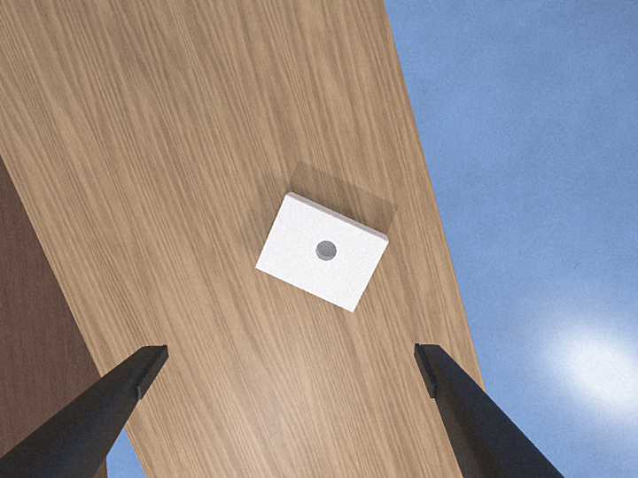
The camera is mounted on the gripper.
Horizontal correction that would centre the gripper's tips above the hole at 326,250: 7 mm
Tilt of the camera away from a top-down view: 13°
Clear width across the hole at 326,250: 12 mm
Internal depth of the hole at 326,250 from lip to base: 10 mm
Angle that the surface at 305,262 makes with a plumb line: 90°
